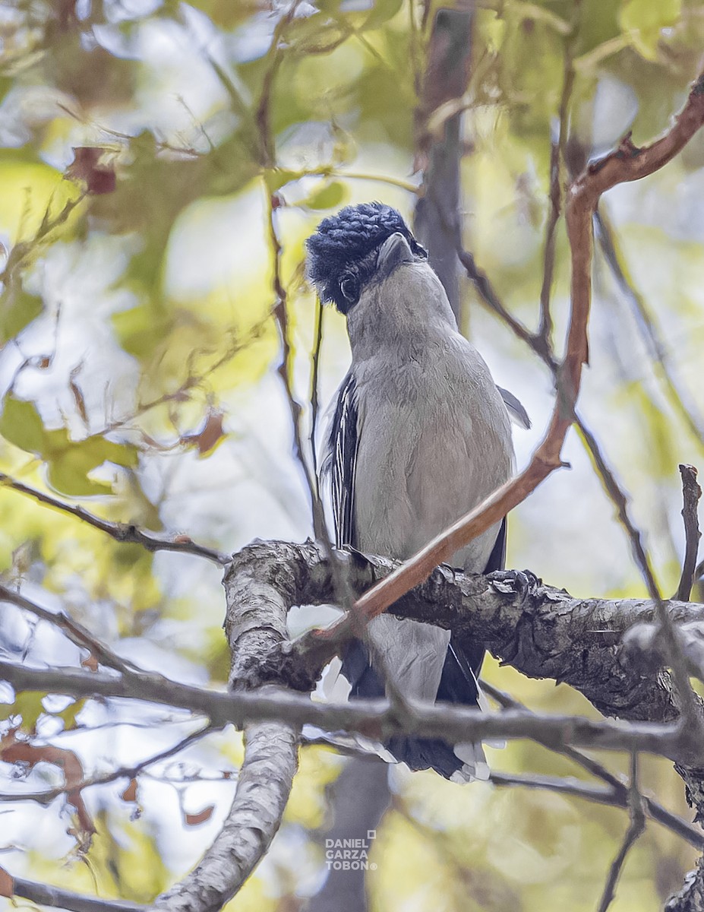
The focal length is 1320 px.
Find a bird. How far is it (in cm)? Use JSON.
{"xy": [407, 452], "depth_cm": 31.1}
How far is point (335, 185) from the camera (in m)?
0.310
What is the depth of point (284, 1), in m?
0.329
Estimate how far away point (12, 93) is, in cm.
33.0
